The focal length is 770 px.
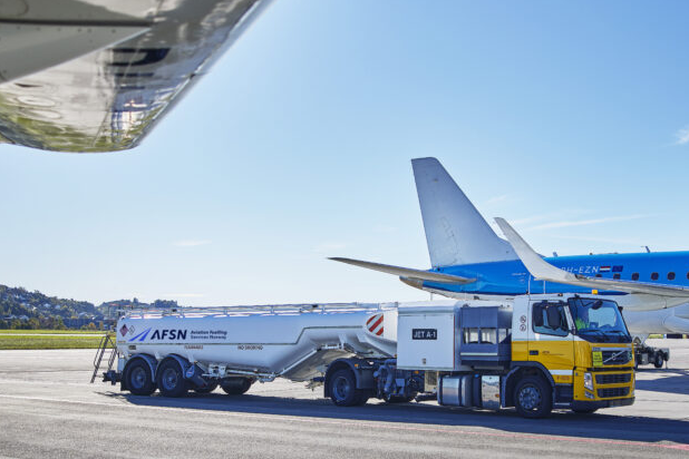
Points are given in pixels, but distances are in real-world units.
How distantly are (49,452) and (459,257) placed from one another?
53.9 ft

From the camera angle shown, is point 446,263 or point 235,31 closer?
point 235,31

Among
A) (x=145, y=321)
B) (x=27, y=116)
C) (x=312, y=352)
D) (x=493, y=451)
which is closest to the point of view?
(x=27, y=116)

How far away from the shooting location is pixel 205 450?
11.7 meters

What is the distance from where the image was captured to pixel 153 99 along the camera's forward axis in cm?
434

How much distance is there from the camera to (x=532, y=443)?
39.6 ft

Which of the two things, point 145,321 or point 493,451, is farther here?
point 145,321

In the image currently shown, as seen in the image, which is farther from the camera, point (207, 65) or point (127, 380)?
point (127, 380)

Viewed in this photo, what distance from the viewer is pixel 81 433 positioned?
13468mm

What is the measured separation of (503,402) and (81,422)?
27.4 feet

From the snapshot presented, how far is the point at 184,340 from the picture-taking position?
2167 cm

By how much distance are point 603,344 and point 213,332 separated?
34.7ft

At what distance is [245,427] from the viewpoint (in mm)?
14453

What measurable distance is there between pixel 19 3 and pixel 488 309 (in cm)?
1466

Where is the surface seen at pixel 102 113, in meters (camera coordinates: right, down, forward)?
(-1.39, -0.67, 4.49)

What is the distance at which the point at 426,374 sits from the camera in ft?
58.4

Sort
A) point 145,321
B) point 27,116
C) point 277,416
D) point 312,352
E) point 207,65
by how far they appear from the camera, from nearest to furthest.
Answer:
point 207,65
point 27,116
point 277,416
point 312,352
point 145,321

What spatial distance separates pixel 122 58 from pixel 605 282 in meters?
15.0

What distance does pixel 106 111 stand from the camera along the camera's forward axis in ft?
14.7

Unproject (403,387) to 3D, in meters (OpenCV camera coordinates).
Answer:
(1.39, 3.68, 18.09)

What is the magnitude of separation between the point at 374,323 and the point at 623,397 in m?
5.88

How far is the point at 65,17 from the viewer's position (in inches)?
123

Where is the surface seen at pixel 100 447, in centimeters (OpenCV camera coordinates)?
(-367, 329, 1205)
